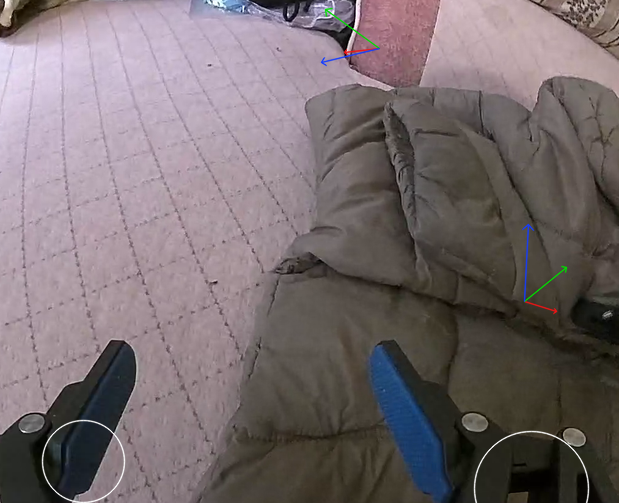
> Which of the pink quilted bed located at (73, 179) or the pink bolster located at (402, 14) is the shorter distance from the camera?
The pink quilted bed
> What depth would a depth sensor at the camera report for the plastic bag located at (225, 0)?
45.0 cm
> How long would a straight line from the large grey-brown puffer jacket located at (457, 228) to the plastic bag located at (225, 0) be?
47.8 cm
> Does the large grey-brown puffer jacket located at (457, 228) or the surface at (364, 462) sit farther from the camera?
The large grey-brown puffer jacket located at (457, 228)
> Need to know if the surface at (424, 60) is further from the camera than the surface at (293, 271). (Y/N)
Y
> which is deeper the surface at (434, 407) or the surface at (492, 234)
The surface at (492, 234)
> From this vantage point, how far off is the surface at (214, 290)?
20.5 cm
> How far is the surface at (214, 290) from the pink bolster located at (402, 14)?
46.0 cm
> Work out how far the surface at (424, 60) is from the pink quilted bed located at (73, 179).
45.6 cm
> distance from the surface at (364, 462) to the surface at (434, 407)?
6.8 cm
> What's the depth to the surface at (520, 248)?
19.9 cm
